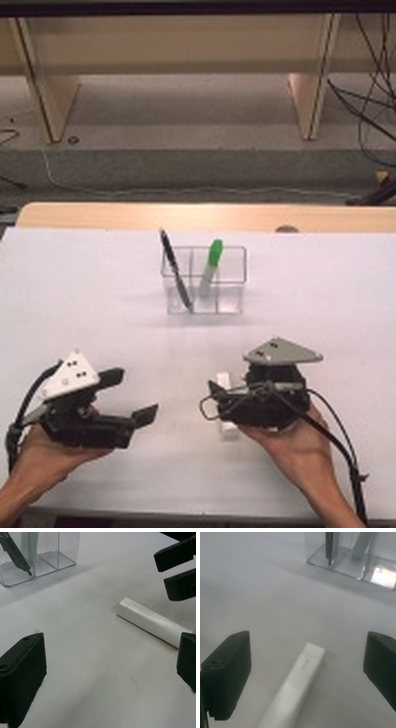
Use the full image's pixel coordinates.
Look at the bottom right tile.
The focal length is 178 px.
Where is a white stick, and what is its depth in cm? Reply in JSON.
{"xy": [295, 689], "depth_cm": 13.2}
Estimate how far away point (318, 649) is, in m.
0.15
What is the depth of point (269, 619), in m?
0.20
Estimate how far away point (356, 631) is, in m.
0.18
